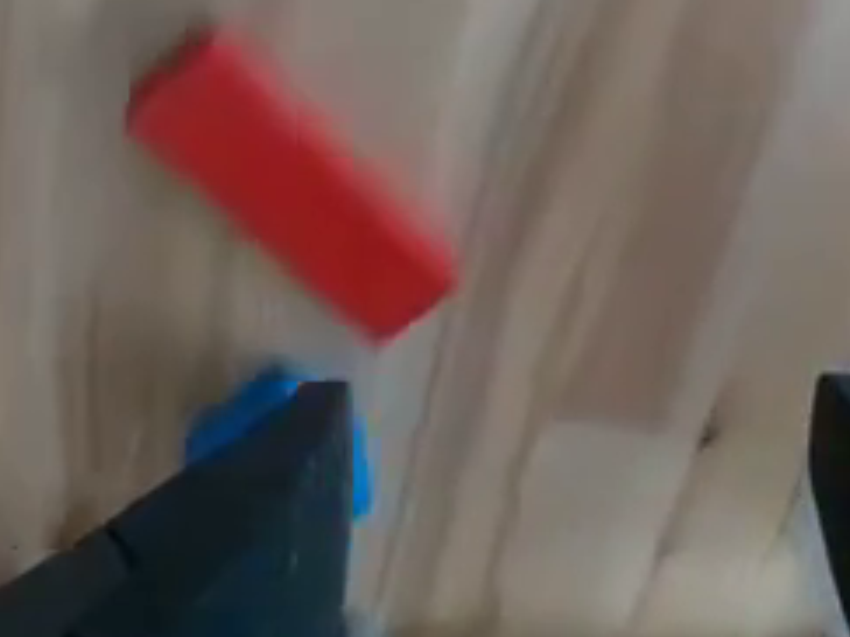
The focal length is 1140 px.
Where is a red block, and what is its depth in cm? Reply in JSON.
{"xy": [222, 120], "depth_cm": 22.7}
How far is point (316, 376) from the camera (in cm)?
27.7
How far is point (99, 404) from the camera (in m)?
0.267
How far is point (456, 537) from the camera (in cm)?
30.8
